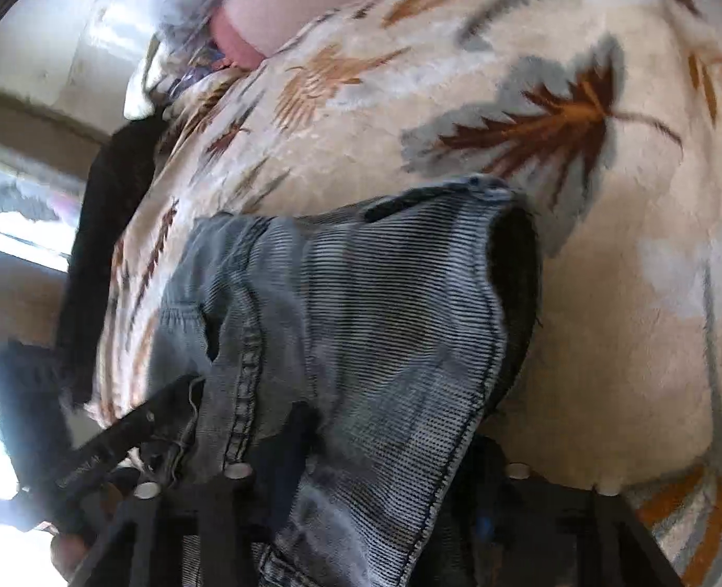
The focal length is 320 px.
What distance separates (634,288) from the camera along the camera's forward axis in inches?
3.08

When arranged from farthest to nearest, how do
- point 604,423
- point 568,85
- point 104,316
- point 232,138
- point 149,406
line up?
point 104,316, point 232,138, point 149,406, point 568,85, point 604,423

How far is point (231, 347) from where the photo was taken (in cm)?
13.5

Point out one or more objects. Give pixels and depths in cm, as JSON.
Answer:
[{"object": "blanket", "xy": [629, 297], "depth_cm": 7.9}, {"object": "pants", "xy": [357, 323], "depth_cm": 10.4}]

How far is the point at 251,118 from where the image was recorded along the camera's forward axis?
1.075 feet

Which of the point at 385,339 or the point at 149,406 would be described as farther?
the point at 149,406

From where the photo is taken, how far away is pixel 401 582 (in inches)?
2.61

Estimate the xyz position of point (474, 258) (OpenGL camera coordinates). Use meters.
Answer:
(0.029, 0.010, -0.080)

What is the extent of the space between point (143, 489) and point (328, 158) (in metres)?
0.20

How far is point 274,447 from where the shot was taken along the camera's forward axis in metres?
0.09

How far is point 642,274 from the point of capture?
7.8cm

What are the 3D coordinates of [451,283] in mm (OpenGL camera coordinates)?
(25, 3, -85)

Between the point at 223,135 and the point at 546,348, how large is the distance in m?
0.44

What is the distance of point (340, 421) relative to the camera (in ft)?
0.33

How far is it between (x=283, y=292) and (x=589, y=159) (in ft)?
0.46

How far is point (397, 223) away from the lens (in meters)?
0.10

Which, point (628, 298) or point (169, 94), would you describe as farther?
point (169, 94)

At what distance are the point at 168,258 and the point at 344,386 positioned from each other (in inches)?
13.05
